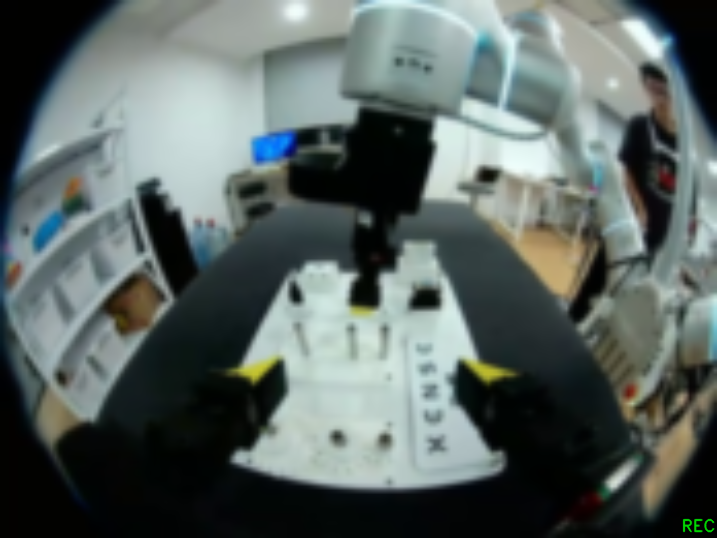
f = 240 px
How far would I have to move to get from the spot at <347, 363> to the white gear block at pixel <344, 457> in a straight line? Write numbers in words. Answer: Ten centimetres
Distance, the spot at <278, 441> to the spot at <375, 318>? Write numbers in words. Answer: Eighteen centimetres
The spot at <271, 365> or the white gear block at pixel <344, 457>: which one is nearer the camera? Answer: The spot at <271, 365>
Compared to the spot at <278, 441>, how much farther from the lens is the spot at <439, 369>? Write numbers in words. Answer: Seven centimetres
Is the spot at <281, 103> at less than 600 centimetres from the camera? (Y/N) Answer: Y
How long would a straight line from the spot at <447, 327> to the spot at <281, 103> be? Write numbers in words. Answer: Three hundred fifty-seven centimetres
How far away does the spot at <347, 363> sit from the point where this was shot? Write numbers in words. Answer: Twenty-two centimetres
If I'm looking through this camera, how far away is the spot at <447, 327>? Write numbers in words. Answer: Twenty-six centimetres
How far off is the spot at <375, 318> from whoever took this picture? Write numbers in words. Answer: Twenty-eight centimetres
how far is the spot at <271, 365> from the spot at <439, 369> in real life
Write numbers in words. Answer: Eighteen centimetres
